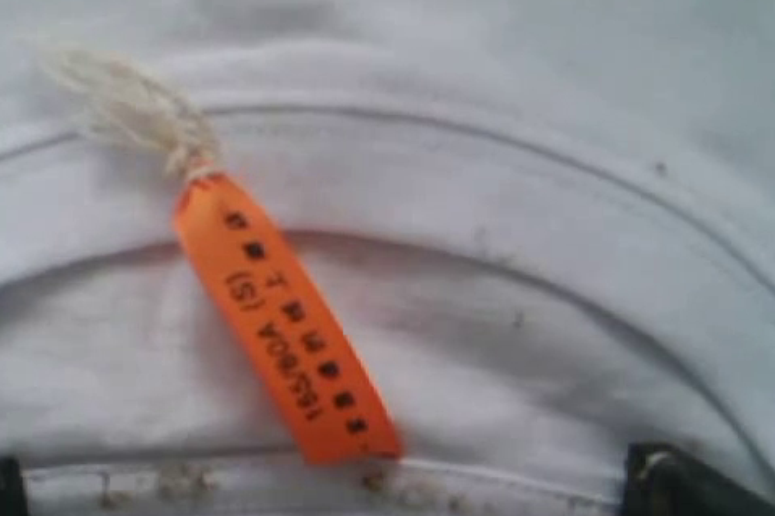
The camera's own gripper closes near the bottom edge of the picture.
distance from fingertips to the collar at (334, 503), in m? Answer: 0.003 m.
